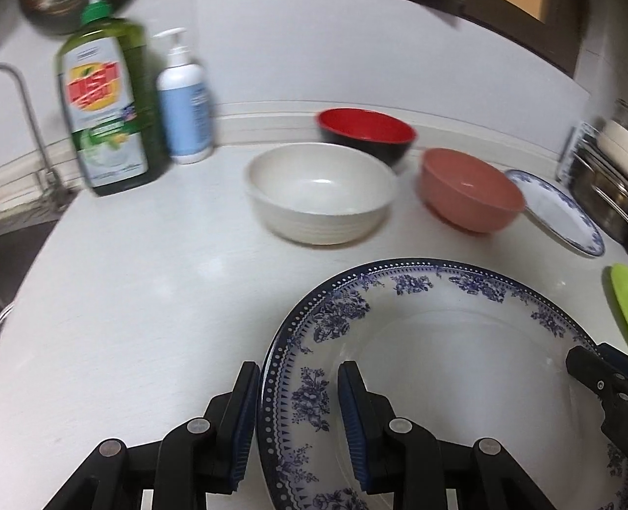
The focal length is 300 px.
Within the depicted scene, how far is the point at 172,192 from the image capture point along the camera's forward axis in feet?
1.009

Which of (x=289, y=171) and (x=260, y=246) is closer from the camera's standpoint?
(x=260, y=246)

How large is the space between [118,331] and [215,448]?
156mm

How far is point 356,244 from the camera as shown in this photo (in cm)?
25.9

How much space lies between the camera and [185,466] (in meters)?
0.054

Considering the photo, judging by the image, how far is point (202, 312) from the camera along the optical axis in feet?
0.637

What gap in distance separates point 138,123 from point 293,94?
0.696ft

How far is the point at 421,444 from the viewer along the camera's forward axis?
64mm

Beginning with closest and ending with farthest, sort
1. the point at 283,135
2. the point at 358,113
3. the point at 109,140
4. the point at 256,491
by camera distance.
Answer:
1. the point at 256,491
2. the point at 109,140
3. the point at 358,113
4. the point at 283,135

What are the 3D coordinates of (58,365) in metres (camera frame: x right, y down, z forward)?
(-0.183, 0.072, 0.147)

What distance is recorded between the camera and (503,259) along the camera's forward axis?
0.879 feet

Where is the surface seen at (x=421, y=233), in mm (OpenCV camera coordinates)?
(105, -23, 281)

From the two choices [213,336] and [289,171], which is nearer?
[213,336]

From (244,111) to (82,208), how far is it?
25.2 centimetres

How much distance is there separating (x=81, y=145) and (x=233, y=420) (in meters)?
0.340

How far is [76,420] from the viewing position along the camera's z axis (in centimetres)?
12.3

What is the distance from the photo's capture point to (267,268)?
230mm

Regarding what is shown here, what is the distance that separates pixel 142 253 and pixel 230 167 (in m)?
0.165

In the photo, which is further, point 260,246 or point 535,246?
point 535,246

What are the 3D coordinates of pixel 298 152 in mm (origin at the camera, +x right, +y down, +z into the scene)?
(-14, -102, 284)

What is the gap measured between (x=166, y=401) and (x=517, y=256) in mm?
349

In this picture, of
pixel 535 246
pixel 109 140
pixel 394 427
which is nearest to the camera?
pixel 394 427

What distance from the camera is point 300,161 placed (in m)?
0.286
